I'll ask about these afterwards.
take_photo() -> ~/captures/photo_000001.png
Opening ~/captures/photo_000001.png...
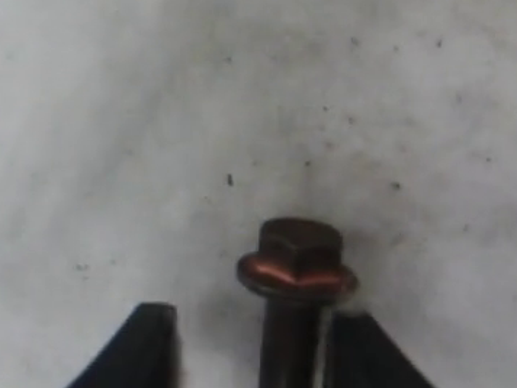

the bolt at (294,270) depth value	4.7 in
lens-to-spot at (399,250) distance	5.1 in
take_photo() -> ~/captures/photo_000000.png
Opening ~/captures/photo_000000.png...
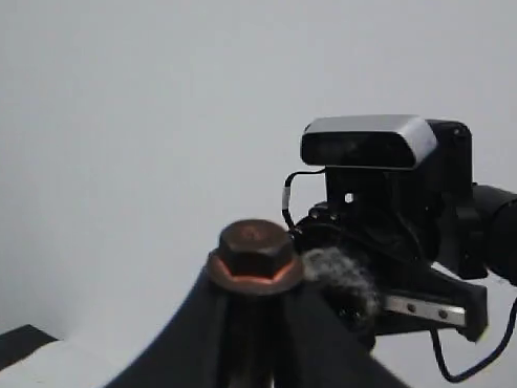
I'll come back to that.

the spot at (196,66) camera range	26.6 in
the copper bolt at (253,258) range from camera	3.9 in
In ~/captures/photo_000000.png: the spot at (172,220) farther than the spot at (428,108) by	6.6 in
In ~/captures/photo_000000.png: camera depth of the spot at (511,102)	21.5 in
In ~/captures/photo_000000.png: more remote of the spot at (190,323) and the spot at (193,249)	The spot at (193,249)
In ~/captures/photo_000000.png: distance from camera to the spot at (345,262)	10.7 in
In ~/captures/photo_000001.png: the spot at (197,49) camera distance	4.8 in
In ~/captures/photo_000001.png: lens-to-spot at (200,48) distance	4.8 in
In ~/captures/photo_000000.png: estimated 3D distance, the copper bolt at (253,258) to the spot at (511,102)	20.8 in
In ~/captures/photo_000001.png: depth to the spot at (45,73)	4.9 in
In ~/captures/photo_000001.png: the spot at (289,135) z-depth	5.0 in
